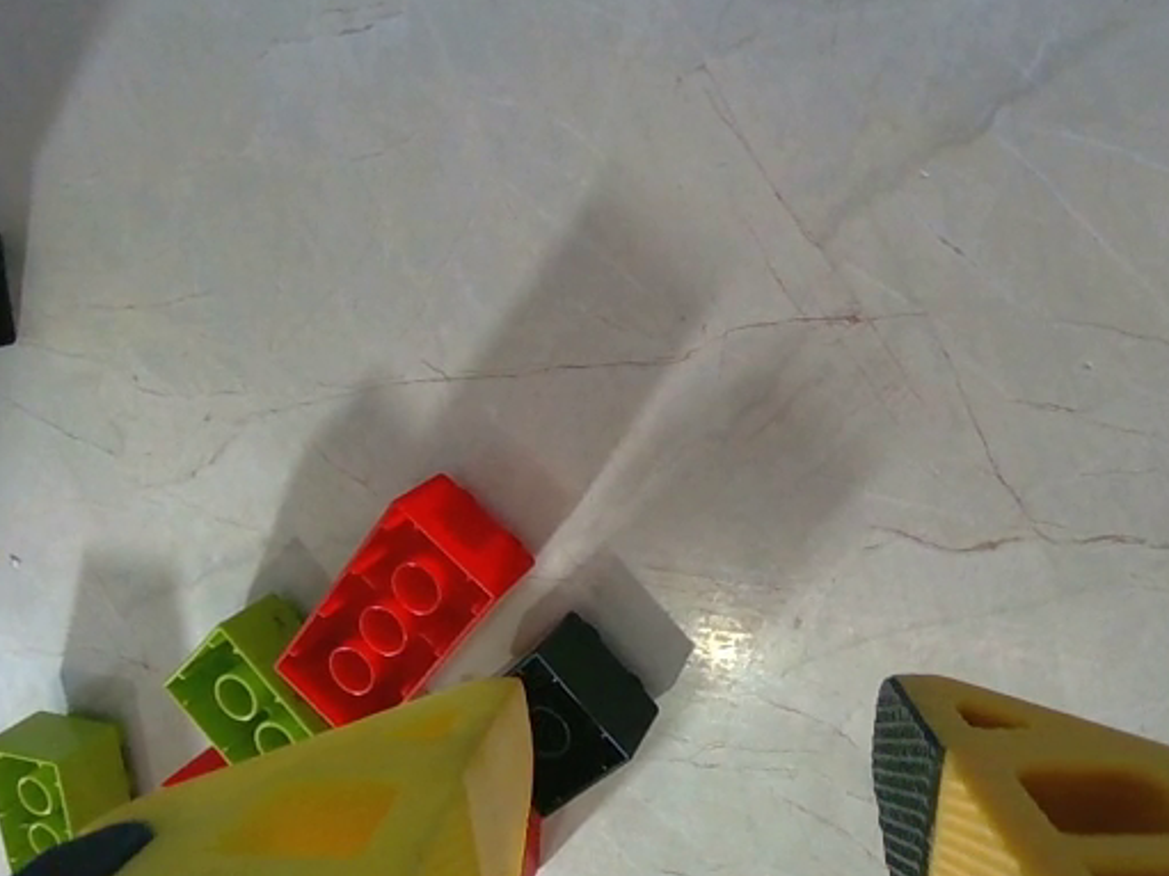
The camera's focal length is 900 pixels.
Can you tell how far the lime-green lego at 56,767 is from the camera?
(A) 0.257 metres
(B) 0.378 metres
(A)

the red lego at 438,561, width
0.031 metres

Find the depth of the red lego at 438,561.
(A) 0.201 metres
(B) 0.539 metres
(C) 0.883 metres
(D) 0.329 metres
(A)

